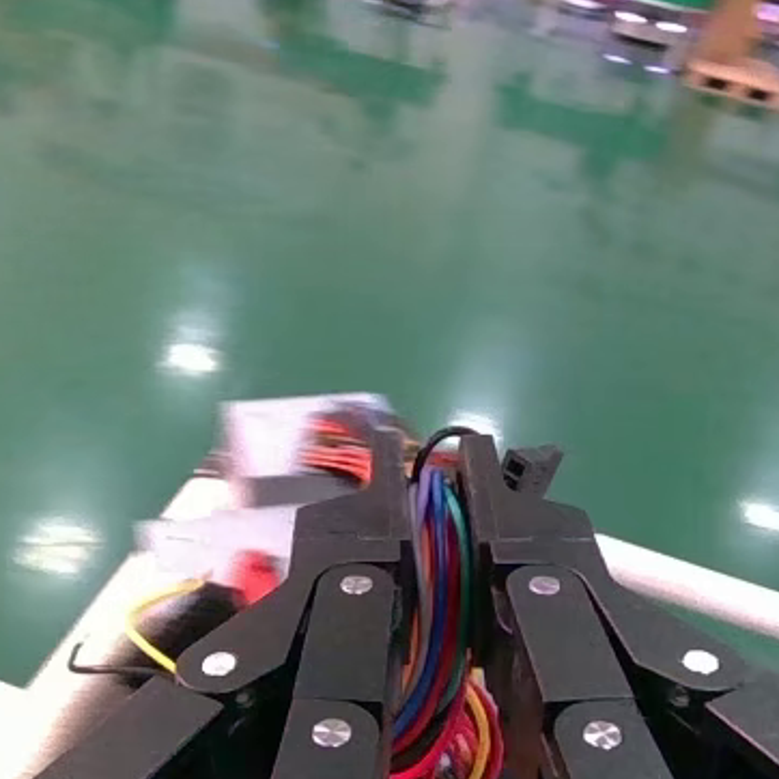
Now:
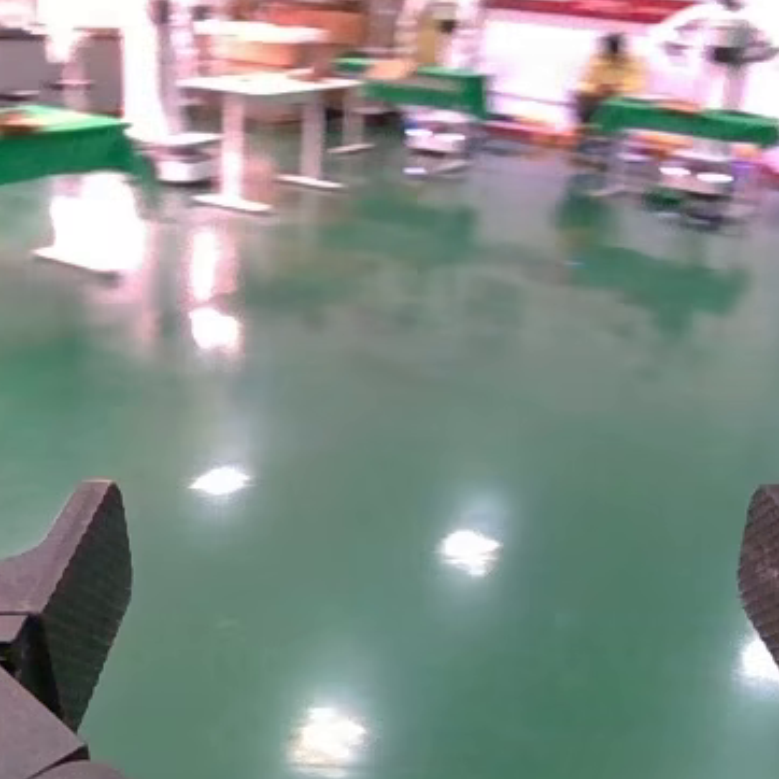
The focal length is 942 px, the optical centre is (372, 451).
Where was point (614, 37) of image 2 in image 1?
out of view
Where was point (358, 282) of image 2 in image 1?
[40, 55]
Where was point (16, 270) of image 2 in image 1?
out of view
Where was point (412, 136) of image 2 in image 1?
out of view
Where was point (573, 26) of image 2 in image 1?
out of view
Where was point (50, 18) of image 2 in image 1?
out of view
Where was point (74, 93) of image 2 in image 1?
out of view
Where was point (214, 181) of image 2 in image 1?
out of view
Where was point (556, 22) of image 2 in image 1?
out of view
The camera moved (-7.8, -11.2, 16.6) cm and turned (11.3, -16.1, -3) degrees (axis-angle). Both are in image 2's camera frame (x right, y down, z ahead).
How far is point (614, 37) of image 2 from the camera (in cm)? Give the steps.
Match in image 1: out of view, so can't triangulate
Depth by eye: about 692.9 cm
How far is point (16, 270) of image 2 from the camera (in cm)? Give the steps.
Match in image 1: out of view, so can't triangulate
Depth by eye: about 369.6 cm
